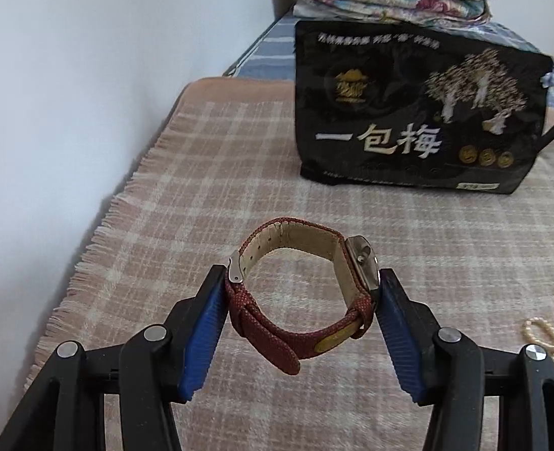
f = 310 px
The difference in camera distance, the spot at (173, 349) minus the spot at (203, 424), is -8 cm.
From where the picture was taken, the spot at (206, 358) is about 9 cm away.
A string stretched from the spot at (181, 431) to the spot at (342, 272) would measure 14 cm.
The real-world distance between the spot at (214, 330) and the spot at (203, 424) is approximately 11 cm.
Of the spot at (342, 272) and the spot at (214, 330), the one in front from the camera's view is the spot at (214, 330).
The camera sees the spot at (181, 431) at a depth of 16 cm.
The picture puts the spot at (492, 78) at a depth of 19 cm.
